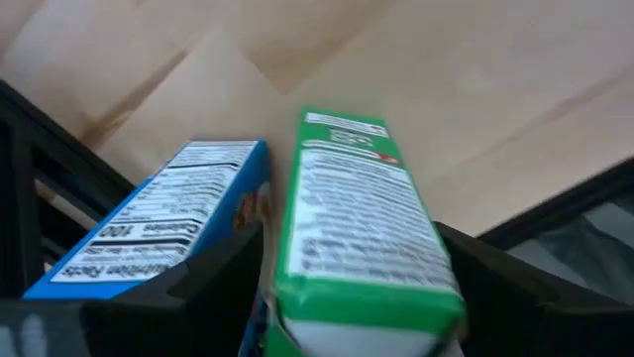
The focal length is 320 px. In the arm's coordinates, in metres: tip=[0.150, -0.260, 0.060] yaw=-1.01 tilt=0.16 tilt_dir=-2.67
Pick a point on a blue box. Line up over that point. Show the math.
Blue box: at (150, 243)
Going straight down, the gripper lands at: (339, 147)
Gap right in the image ≈ -0.061 m
Gap up in the image ≈ 0.006 m, ignoring height (the point only appears below the landing spot because of the viewpoint)
Image right, in the arm's axes = (cos(yaw), sin(yaw)) = (cos(-1.01), sin(-1.01)) = (0.532, -0.847)
Image up, in the arm's axes = (-sin(yaw), cos(yaw)) = (0.847, 0.532)
Move = gap right * image right + gap up * image up = -0.061 * (0.532, -0.847) + 0.006 * (0.847, 0.532) = (-0.027, 0.055) m
Goal = tip + move = (0.150, -0.260) + (-0.027, 0.055) = (0.123, -0.205) m
Length of the move = sqrt((-0.027)^2 + 0.055^2) = 0.061 m
Lined up to begin with (within 0.02 m)? 0.061 >= 0.02, so no
